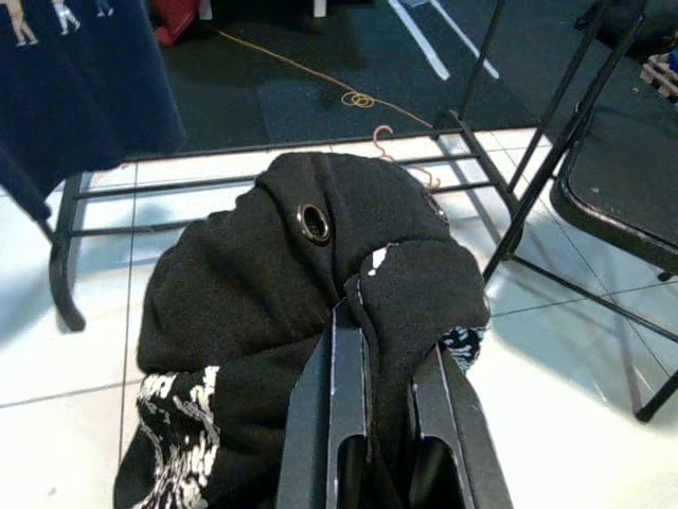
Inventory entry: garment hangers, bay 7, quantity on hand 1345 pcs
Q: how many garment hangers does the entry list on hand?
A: The entry lists 1345 pcs on hand.
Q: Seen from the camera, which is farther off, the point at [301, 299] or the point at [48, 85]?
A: The point at [48, 85].
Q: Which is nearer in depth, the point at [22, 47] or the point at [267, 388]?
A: The point at [267, 388].
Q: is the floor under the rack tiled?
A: Yes, it's covered in white tiles.
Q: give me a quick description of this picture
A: A gripper is holding a bunched-up black cloth item with metal eyelets above a white tiled floor, with a metal rack and a folding chair nearby.
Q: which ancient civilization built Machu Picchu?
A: The Inca
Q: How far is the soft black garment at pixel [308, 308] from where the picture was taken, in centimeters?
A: Approximately 11.7cm.
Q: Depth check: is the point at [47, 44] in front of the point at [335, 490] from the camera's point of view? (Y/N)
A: N.
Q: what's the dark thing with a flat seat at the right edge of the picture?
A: It looks like a black folding chair.
